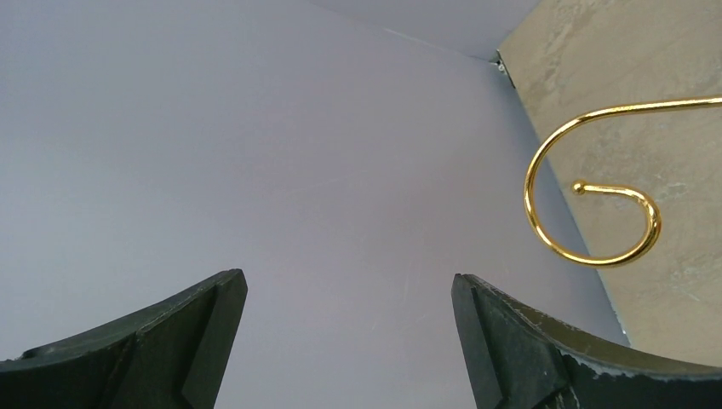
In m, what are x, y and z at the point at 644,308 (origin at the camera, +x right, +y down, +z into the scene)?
(0.304, 0.111, 0.396)

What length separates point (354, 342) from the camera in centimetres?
30.2

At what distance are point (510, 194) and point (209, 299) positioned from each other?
1.433 feet

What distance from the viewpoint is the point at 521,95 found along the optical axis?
53.7cm

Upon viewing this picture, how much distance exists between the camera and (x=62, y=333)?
22.1 cm

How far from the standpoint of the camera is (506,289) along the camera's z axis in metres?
0.404

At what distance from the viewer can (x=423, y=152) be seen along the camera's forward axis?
17.22 inches

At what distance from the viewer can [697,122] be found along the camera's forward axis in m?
0.360

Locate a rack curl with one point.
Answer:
(654, 223)

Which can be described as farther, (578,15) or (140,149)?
(578,15)

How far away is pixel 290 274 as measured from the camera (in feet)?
0.991

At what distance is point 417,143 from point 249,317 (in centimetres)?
27.5

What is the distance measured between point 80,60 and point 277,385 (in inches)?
11.89

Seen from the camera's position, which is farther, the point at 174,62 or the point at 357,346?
the point at 174,62

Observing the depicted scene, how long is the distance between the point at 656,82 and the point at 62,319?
568 millimetres

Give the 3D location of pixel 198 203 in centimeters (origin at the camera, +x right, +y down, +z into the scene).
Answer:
(-13.5, -0.4, 29.2)

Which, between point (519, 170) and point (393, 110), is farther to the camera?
point (519, 170)

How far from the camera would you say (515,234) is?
44.7cm
